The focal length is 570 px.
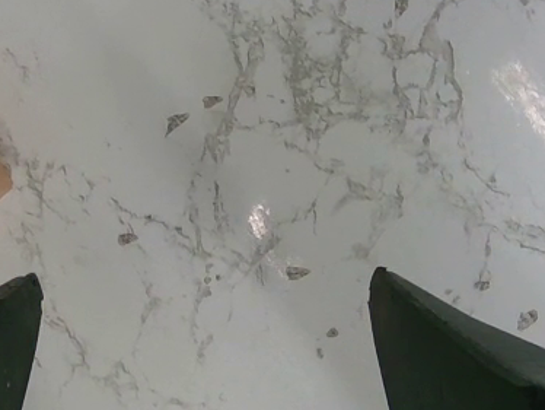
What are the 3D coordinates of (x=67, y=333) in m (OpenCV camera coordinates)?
(-0.108, 0.068, 0.291)

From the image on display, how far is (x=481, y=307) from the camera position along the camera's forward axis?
10.62 inches

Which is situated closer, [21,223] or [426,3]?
[426,3]

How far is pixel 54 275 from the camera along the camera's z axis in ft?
0.942

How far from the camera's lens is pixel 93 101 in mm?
273

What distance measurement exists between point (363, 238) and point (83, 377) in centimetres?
16.3

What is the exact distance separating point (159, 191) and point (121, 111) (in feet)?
0.141

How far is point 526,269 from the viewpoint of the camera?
0.871 ft

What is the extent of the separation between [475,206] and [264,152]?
9.7cm

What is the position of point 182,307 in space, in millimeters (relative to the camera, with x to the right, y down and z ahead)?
(-45, 51, 283)

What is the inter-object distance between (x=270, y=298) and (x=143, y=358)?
7.4 centimetres

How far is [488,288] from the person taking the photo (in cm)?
26.8

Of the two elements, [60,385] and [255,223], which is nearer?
[255,223]

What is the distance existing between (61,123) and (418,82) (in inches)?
6.67

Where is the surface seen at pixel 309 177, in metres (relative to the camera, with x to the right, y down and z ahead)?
(0.016, -0.013, 0.269)

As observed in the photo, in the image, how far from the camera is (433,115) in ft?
0.853

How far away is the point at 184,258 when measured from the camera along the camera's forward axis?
0.916 ft

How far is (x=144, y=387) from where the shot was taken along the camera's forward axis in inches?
11.45

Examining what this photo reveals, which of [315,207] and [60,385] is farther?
[60,385]

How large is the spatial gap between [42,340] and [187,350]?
0.080 m

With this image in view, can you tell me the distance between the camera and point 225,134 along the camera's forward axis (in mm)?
269
